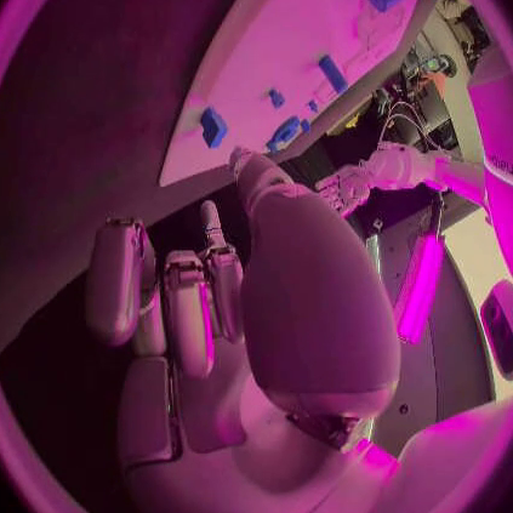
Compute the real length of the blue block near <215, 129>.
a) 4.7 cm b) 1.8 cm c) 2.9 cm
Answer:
c)
